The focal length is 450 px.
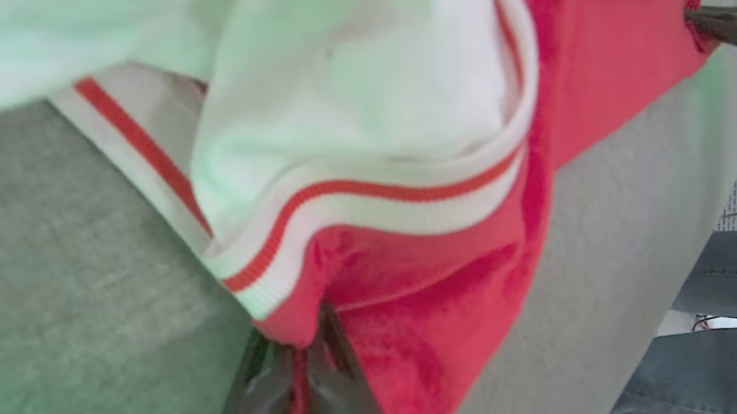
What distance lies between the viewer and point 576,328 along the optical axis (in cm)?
21.2

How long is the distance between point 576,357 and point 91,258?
203mm

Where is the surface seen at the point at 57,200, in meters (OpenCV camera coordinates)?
(-0.062, -0.002, 0.083)

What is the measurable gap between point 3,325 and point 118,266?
0.93 inches

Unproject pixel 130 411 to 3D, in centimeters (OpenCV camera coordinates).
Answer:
(-5.0, 4.4, 8.8)

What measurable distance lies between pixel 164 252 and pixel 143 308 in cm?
1.3

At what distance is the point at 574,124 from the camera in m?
0.207

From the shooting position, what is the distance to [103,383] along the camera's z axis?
0.280 ft

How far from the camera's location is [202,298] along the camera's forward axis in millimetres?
99

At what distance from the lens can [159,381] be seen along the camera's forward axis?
92 mm

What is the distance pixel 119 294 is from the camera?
0.089 metres

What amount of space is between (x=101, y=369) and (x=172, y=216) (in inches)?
1.39

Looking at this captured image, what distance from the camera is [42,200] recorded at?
0.082 metres

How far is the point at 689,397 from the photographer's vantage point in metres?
0.595

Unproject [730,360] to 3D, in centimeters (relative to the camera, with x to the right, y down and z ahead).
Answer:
(44.1, 19.0, 59.7)

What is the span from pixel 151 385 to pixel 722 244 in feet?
3.343

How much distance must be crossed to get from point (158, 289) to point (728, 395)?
2.321 ft

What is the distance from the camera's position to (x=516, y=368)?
0.181 meters
